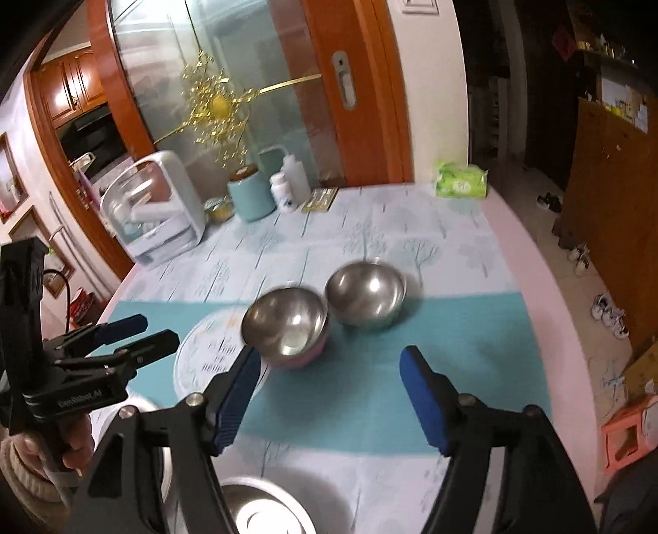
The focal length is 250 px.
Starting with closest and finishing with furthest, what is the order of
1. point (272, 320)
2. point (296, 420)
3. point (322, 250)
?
point (296, 420)
point (272, 320)
point (322, 250)

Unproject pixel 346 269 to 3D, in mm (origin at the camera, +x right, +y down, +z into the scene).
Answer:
(24, -20, 367)

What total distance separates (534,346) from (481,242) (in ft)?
0.75

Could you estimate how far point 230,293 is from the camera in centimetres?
47.2

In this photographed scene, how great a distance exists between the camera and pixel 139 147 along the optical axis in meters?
0.60

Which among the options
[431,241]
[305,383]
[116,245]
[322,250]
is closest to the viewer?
[305,383]

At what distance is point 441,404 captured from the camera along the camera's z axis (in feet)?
0.24

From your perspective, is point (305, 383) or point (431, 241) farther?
point (431, 241)

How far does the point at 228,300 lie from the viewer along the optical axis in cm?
46.0

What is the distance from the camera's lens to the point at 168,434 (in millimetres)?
55

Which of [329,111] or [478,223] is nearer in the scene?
[478,223]

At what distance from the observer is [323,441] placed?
259 mm

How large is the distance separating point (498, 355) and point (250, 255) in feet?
1.67

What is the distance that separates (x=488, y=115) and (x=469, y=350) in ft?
9.39

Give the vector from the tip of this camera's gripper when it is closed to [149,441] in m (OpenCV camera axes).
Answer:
(-0.060, 0.016, -0.075)

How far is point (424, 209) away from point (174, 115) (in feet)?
2.60

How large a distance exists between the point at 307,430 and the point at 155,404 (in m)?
0.28

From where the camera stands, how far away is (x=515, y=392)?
23.2cm

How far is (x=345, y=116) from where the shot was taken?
0.53m

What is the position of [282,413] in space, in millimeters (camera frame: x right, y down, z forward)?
(-62, 170, 295)

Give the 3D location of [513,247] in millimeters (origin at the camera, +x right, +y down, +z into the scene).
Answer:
(354, -69, 390)

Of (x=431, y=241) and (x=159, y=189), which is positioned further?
(x=159, y=189)

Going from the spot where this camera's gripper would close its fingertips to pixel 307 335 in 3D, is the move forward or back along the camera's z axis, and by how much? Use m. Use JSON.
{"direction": "forward", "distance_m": 0.190}

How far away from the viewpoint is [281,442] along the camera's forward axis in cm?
26.6

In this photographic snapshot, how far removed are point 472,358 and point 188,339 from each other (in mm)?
472

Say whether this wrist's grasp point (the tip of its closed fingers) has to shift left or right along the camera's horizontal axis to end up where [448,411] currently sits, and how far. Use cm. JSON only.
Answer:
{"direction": "right", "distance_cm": 3.8}

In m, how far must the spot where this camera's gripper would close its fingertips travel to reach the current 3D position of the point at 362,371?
0.20
